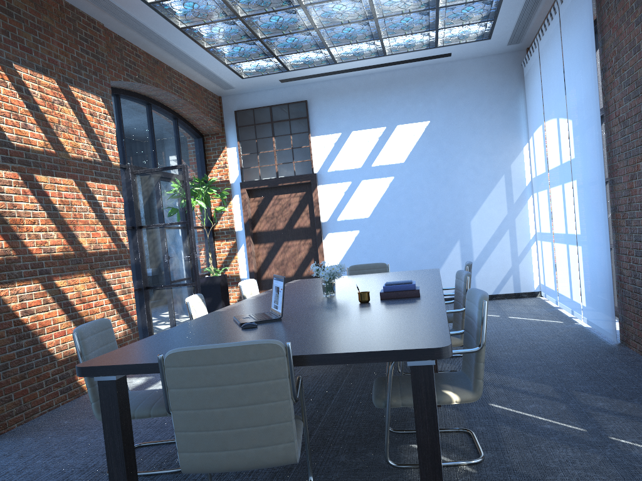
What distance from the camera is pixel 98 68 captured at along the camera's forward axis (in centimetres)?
621

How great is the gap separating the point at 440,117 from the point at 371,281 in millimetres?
4566

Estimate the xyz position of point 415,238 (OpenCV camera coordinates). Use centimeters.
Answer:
(162, -41, 945)

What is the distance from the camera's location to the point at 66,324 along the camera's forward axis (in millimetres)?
5308

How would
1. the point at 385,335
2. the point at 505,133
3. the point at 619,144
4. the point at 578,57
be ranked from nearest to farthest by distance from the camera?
the point at 385,335, the point at 619,144, the point at 578,57, the point at 505,133

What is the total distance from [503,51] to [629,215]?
16.2ft

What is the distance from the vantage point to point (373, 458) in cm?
325

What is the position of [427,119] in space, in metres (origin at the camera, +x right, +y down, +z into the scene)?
(1.79, -2.39, 9.29)

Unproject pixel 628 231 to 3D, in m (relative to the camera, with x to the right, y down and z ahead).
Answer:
(2.75, -0.28, 4.98)

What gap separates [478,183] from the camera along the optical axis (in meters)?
9.19

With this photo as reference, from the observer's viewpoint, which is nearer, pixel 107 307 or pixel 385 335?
pixel 385 335

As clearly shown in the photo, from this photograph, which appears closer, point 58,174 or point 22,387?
point 22,387

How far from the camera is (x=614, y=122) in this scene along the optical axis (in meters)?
5.10

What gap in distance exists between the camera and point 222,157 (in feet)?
32.7

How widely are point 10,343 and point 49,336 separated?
0.46m

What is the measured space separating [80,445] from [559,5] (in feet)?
21.6

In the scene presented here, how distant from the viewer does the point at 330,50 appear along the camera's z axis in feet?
26.5

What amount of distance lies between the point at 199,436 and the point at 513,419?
88.6 inches

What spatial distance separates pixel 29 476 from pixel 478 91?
8258mm

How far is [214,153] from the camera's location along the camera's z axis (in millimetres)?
10004

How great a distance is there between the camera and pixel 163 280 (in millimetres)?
7572

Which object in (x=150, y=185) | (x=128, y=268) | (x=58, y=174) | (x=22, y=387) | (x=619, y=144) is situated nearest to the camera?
(x=22, y=387)
